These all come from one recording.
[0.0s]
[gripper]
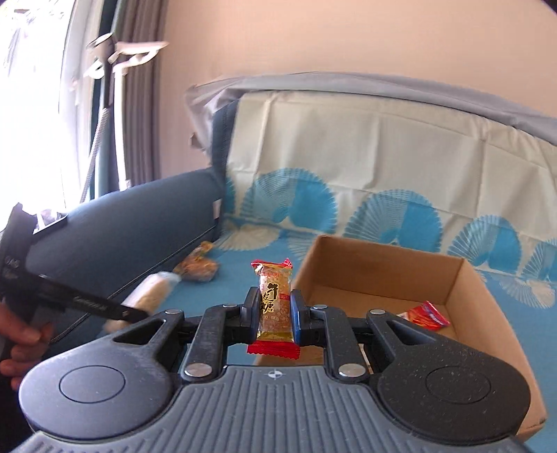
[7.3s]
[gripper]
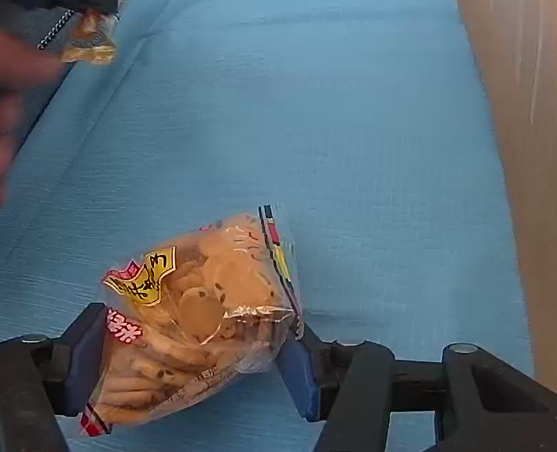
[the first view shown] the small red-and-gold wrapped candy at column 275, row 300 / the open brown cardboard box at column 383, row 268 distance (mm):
350
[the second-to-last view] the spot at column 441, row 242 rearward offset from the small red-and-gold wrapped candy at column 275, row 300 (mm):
464
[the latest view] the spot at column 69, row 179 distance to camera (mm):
278
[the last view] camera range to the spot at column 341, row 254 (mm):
212
